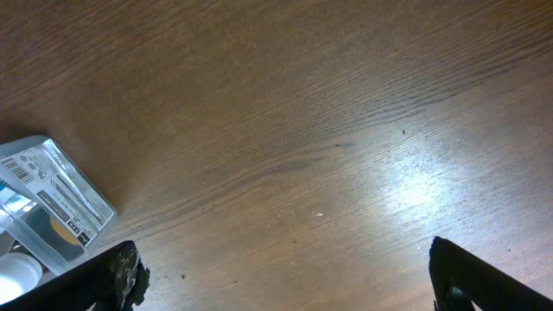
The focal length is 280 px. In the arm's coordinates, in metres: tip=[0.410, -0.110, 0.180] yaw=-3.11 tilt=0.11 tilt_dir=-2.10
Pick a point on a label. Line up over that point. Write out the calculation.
Label: pixel (39, 165)
Where the gripper would land: (263, 127)
Offset right in the picture ≈ -0.187 m
Offset up in the picture ≈ -0.020 m
Picture right, in the arm's axes = (cos(yaw), sin(yaw)) = (cos(-3.11), sin(-3.11)) = (-1.000, -0.032)
Picture up, in the arm's axes = (-sin(yaw), cos(yaw)) = (0.032, -1.000)
Move = offset right × picture right + offset up × picture up = -0.187 × (-1.000, -0.032) + (-0.020) × (0.032, -1.000) = (0.186, 0.026) m
New position = tip + move = (0.410, -0.110) + (0.186, 0.026) = (0.596, -0.084) m
Length of the move = √(0.186² + 0.026²) = 0.188 m
Lined up before the move (within 0.02 m)? 0.188 ≥ 0.02, so no
